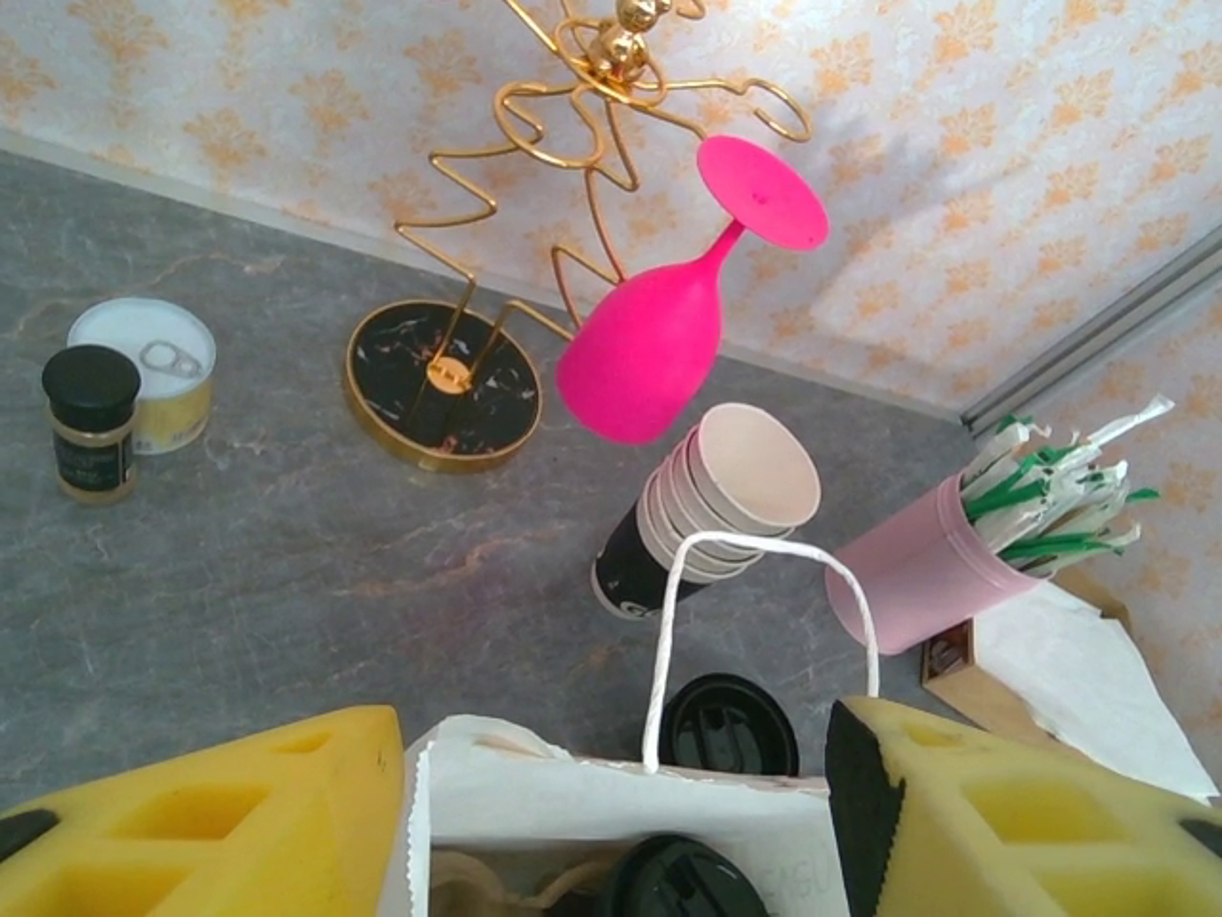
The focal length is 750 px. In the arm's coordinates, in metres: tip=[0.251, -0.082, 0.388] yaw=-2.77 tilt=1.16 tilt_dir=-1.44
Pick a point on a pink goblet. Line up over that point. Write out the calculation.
Pink goblet: pixel (659, 352)
Going straight down, the gripper lands: below the image
Error right in the image: about 0.118 m
Error up in the image: about 0.269 m
Image right, in the arm's axes = (cos(yaw), sin(yaw)) = (cos(-2.77), sin(-2.77)) = (-0.932, -0.363)
Image up, in the arm's axes = (-sin(yaw), cos(yaw)) = (0.363, -0.932)
Move = error right * image right + error up * image up = 0.118 * (-0.932, -0.363) + 0.269 * (0.363, -0.932) = (-0.012, -0.294) m
New position = tip + move = (0.251, -0.082) + (-0.012, -0.294) = (0.239, -0.376) m
Length of the move = sqrt((-0.012)^2 + (-0.294)^2) = 0.294 m
Already lined up (within 0.02 m)? 0.294 >= 0.02, so no
